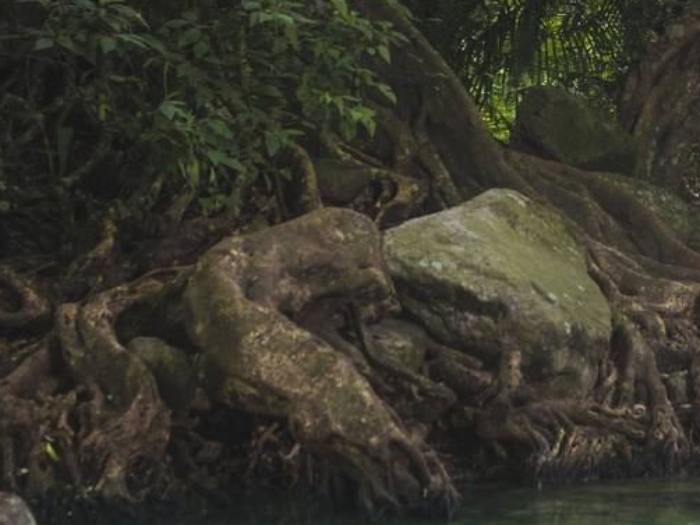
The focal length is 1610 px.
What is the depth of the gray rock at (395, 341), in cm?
828.9
